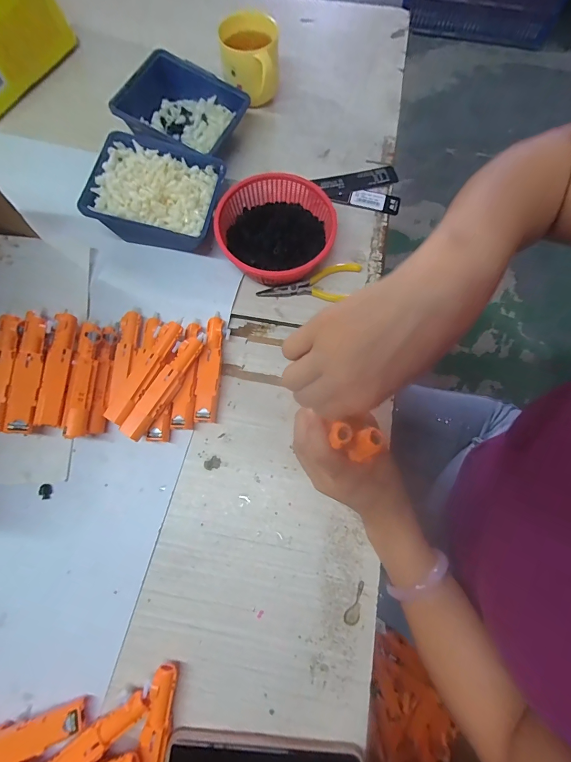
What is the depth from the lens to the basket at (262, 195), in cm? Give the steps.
Opposite edges: (212, 226), (337, 226)
Actual span across the view ≈ 14.9 cm
Span in pixels = 337 − 212 = 125 px
Focal length ≈ 340 px
Distance from the camera = focal length × actual span ÷ span in pixels = 340 × 14.9 ÷ 125 = 40.5 cm
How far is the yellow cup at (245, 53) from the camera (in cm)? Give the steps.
Opposite edges: (252, 10), (252, 107)
Actual span across the view ≈ 13.3 cm
Span in pixels = 107 − 10 = 97 px
Distance from the camera = focal length × actual span ÷ span in pixels = 340 × 13.3 ÷ 97 = 46.6 cm
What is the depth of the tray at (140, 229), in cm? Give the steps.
Opposite edges: (87, 180), (212, 221)
Actual span across the view ≈ 15.7 cm
Span in pixels = √((212 − 87)² + (221 − 180)²) = 132 px
Distance from the camera = focal length × actual span ÷ span in pixels = 340 × 15.7 ÷ 132 = 40.4 cm
